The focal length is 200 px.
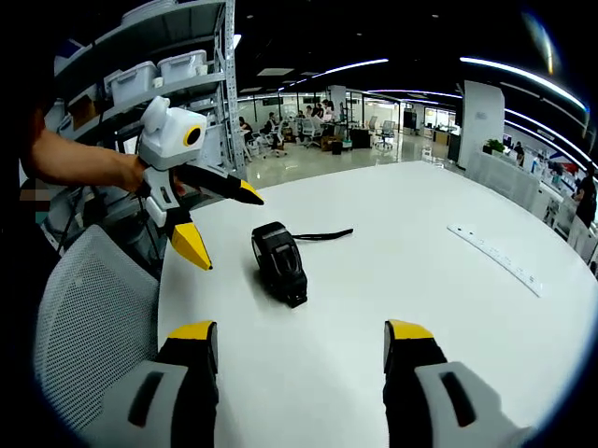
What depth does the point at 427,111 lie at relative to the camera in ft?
15.658

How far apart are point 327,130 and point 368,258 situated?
5.227 metres

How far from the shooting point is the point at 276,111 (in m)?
5.396

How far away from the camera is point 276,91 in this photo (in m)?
5.138

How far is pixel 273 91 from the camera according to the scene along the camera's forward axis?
5.151 meters

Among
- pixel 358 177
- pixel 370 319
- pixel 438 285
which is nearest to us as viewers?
pixel 370 319

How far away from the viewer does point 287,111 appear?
5.459 m

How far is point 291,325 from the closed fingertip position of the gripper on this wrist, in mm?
110

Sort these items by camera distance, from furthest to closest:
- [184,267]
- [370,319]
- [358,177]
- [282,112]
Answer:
[282,112] > [358,177] > [184,267] > [370,319]

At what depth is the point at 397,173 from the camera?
2.288 ft

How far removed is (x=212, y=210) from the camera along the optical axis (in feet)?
1.647

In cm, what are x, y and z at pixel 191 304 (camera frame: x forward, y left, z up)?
(24.4, 16.5, -11.0)

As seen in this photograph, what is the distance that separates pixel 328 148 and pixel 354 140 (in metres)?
0.806

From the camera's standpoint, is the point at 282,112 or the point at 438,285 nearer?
the point at 438,285

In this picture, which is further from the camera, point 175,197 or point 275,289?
point 275,289

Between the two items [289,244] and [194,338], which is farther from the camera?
[289,244]

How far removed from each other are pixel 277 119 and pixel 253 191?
244.10 inches

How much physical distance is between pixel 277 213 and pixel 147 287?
0.326m

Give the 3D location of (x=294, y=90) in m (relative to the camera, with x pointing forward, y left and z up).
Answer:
(5.209, 0.264, 4.537)

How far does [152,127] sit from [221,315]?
247 mm

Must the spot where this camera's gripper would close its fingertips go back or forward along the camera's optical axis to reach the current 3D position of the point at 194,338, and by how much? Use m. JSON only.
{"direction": "back", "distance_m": 0.052}

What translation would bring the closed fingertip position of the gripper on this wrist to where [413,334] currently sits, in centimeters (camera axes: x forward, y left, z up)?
(-5.2, -4.8, 1.3)

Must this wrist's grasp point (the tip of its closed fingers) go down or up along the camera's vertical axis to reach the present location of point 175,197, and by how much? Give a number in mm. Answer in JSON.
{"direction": "up", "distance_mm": 96}

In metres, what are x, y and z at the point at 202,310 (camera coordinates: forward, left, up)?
(0.237, 0.142, -0.113)

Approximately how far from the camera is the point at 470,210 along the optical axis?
0.429 metres

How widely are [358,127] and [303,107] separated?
1.919 metres

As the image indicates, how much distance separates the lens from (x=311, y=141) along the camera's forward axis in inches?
190.17
